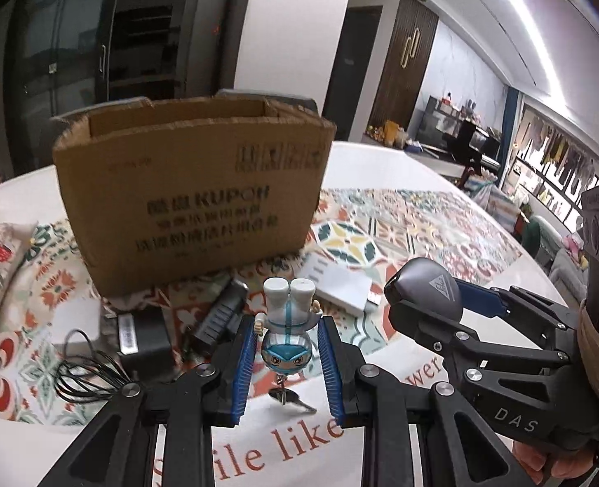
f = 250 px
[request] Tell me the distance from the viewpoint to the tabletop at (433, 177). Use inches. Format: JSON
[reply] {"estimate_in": 28.5}
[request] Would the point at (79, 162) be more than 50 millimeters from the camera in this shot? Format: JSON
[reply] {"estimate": true}
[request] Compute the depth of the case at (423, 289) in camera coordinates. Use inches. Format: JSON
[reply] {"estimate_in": 5.3}
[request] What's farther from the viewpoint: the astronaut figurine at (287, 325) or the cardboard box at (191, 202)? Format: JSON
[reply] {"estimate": "cardboard box"}
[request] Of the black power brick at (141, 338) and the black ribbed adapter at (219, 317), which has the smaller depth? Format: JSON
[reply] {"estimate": "black power brick"}
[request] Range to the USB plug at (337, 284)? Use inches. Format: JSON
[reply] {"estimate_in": 9.8}
